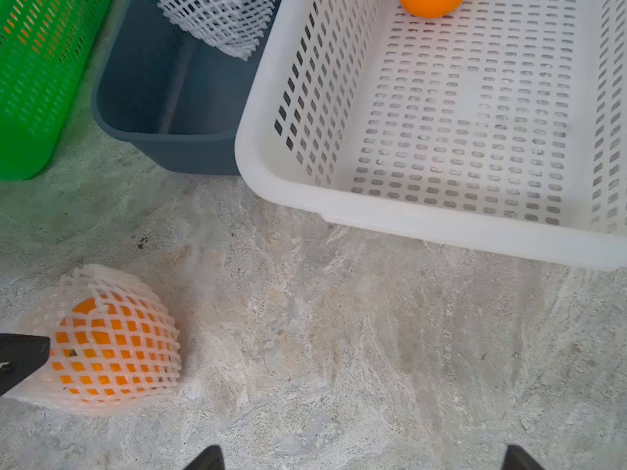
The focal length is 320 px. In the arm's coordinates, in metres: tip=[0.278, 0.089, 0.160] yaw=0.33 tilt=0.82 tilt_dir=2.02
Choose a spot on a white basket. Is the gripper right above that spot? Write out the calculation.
White basket: at (554, 124)
Spot straight below the gripper: (385, 423)
Offset right in the picture ≈ 0.150 m
Offset up in the picture ≈ 0.224 m
Picture right, in the arm's axes = (cos(yaw), sin(yaw)) = (cos(0.33), sin(0.33)) = (0.946, 0.324)
Picture up, in the arm's axes = (-sin(yaw), cos(yaw)) = (-0.324, 0.946)
Move = offset right × picture right + offset up × picture up = 0.150 × (0.946, 0.324) + 0.224 × (-0.324, 0.946) = (0.069, 0.261) m
New position = tip + move = (0.278, 0.089) + (0.069, 0.261) = (0.347, 0.350) m
Length of the move = √(0.069² + 0.261²) = 0.270 m
Lined up (within 0.02 m)? 0.270 ≥ 0.02, so no
